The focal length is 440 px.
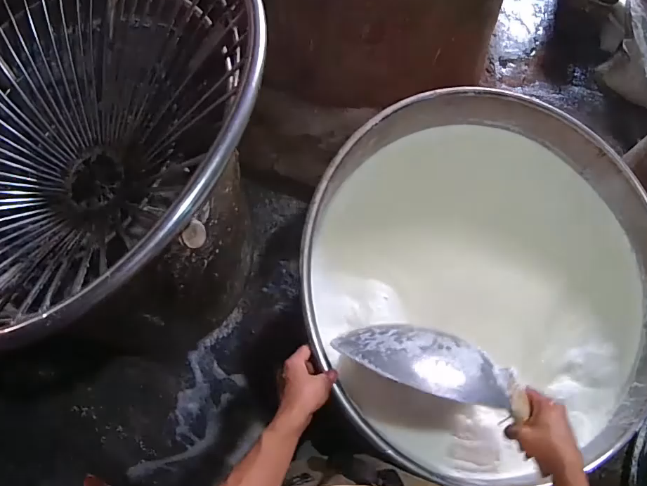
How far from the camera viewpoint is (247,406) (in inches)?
49.76

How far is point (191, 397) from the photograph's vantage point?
1288 millimetres

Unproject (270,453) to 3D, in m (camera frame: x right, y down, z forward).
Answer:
(-0.068, 0.250, 0.467)

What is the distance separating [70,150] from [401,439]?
0.939 meters

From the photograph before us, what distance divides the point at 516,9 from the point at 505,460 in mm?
2292

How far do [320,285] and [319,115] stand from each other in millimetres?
827

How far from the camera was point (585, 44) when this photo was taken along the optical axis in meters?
1.838

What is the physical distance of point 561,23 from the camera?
6.180 feet

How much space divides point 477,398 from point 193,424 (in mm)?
1051

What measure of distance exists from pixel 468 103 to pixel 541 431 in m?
0.643

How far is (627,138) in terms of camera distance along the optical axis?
1.573m

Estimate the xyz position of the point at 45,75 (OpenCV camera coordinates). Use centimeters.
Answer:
(-68.4, -36.2, 82.7)

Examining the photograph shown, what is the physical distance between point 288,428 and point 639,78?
2.308 metres

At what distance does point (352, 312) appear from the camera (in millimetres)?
764

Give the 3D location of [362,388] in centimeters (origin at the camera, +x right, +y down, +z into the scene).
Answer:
(5.9, 24.9, 70.7)

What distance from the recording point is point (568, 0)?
185.4cm

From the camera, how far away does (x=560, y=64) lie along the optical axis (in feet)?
6.085

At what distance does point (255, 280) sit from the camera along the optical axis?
1425mm
